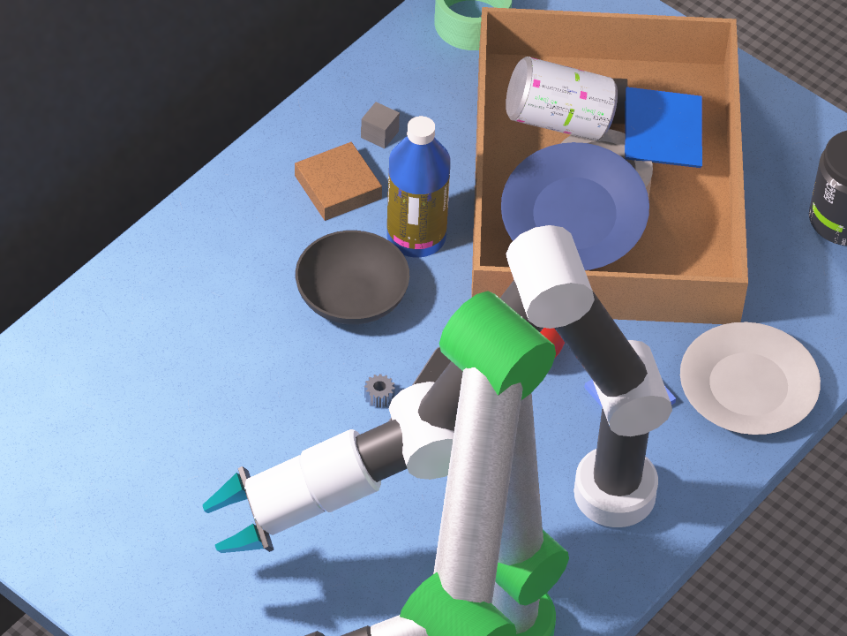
how far is the bottle seen at [418, 191] from the block seen at [379, 124] in real life
Give it in feet.
Answer: 0.6 feet
Could you estimate how far the box seen at [338, 181] is from the camera? Give it in feet.
Answer: 10.7 feet
Find the distance between the bottle seen at [418, 191] and the camera. Give it in feet.
Answer: 10.3 feet
The block seen at [379, 124] nearer to the lens than the surface at [565, 313]? (yes/no)
Answer: no
Estimate the real-world distance between the can seen at [561, 98] and the box seen at [338, 181]. Give it in feet.
Answer: 0.9 feet
What's the distance between the surface at [153, 554] and the surface at [565, 313]? Give it in feet.
Answer: 1.8 feet
